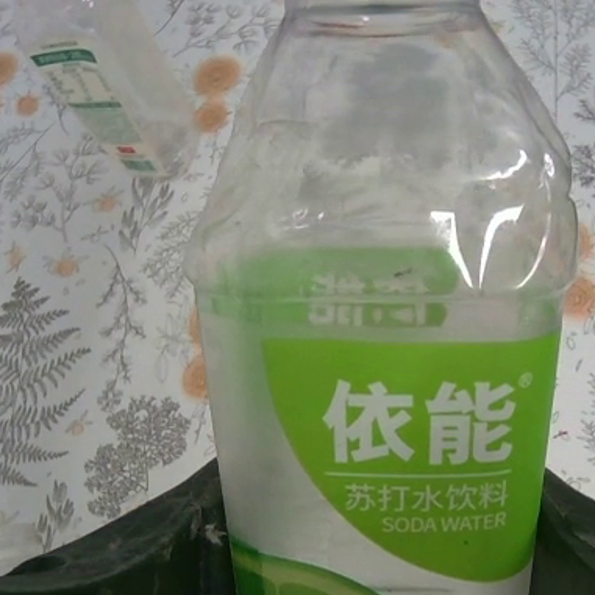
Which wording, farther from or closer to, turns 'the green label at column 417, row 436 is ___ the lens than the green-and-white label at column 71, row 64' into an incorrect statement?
Farther from.

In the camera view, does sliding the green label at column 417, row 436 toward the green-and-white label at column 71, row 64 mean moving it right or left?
Left.

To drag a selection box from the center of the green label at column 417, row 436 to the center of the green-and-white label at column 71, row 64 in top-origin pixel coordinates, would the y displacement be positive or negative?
Negative.

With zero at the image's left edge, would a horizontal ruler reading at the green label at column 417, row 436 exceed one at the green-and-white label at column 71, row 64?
Yes.

